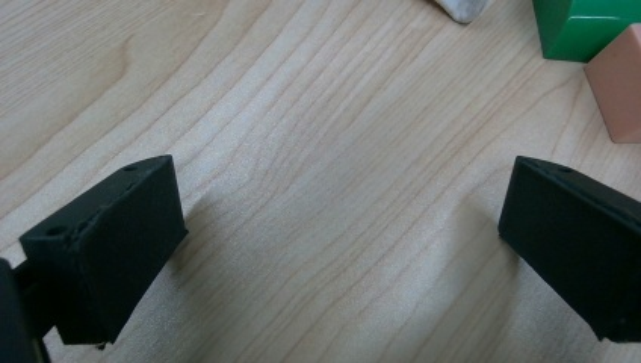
Measured from the camera, the green brick at (585, 26) is 11.0 centimeters away.
As for the pink brick at (619, 94) and point (591, 280), the farther away is the pink brick at (619, 94).
Of point (176, 259) and point (443, 18), nearest the camera position is point (176, 259).
The pink brick at (619, 94) and the green brick at (585, 26) are 2.6 centimeters apart.
